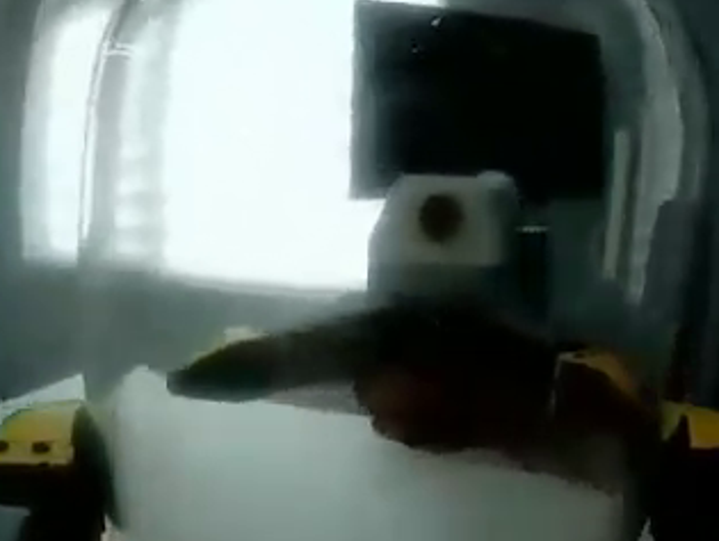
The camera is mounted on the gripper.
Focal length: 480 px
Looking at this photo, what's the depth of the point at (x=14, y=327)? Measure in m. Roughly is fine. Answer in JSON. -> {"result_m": 1.8}
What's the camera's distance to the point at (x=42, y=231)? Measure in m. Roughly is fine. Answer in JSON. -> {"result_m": 1.7}
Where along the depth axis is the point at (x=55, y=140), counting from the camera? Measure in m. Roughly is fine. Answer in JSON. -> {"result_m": 1.6}
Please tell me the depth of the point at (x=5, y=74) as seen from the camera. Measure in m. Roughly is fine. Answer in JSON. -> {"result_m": 1.7}
